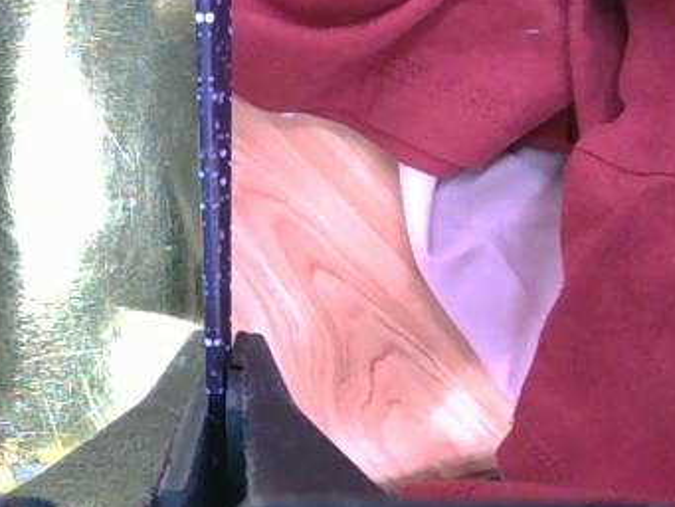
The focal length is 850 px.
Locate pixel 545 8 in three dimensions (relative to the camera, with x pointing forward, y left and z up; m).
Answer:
(0.246, -0.058, 0.069)

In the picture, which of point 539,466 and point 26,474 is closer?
point 26,474

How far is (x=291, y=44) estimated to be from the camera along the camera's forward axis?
0.265 m

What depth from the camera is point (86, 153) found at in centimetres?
14.5

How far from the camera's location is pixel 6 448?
16.3 centimetres

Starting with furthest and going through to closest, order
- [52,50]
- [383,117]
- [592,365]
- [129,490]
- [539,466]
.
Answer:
[383,117] → [539,466] → [592,365] → [52,50] → [129,490]

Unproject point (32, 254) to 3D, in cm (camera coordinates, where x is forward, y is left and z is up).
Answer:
(15.0, 5.5, 0.0)

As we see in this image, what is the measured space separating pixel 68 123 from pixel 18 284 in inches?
1.25

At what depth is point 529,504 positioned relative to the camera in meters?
0.035

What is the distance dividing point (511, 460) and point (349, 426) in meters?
0.069

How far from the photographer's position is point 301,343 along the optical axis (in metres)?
0.305

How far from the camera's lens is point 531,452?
249 millimetres

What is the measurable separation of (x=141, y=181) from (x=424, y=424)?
0.637ft

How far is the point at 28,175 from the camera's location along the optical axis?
0.145m

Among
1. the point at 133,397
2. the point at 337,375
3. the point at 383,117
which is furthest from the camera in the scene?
the point at 337,375

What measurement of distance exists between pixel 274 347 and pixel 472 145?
0.098 m

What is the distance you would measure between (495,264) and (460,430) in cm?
7.2

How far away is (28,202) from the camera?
14.7 centimetres

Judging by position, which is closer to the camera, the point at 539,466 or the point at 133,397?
the point at 133,397

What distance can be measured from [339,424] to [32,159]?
0.186 metres

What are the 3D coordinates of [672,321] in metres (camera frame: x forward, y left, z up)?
(0.196, -0.074, -0.015)

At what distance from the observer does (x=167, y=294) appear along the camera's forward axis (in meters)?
0.155

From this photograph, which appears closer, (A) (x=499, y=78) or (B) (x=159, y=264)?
(B) (x=159, y=264)
